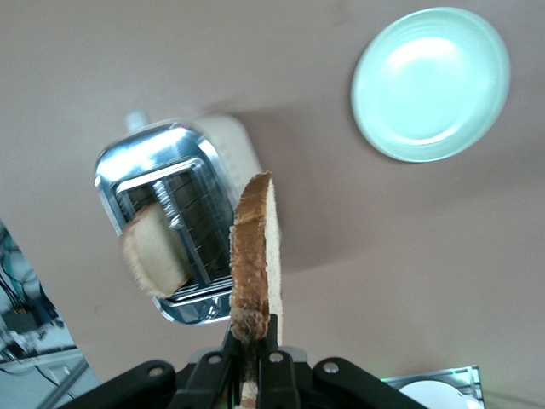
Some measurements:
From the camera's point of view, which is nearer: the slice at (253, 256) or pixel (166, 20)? The slice at (253, 256)
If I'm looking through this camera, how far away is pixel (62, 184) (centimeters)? Around 58.1 cm
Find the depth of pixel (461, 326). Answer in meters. Around 0.585 m
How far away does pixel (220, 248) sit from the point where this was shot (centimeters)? Around 39.7 cm
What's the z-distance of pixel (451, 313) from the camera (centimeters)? Around 57.9 cm
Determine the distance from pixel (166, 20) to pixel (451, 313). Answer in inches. Around 26.3 in
